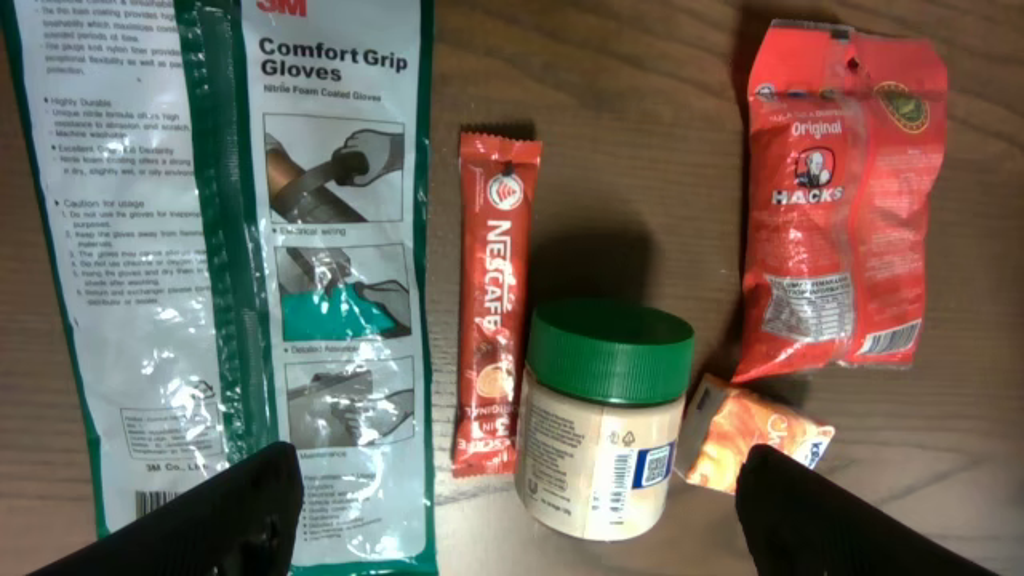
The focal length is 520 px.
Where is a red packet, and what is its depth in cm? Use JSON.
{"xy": [500, 160], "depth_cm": 21.0}
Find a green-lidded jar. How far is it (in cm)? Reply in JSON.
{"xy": [610, 357], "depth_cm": 18.3}
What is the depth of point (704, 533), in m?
0.30
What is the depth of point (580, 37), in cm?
21.4
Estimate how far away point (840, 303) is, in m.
0.23
